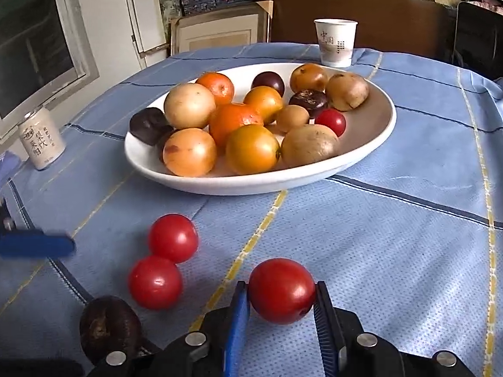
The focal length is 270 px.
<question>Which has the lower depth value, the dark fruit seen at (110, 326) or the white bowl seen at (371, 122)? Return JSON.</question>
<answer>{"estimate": "dark fruit"}</answer>
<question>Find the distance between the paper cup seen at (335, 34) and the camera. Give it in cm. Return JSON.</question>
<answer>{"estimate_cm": 34.9}</answer>
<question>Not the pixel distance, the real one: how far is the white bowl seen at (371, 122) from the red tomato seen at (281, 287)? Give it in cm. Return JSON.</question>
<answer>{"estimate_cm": 18.3}</answer>
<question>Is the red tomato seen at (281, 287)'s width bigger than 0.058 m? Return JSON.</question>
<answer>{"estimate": false}</answer>
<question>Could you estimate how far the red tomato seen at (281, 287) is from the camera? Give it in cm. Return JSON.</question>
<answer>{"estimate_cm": 10.9}</answer>
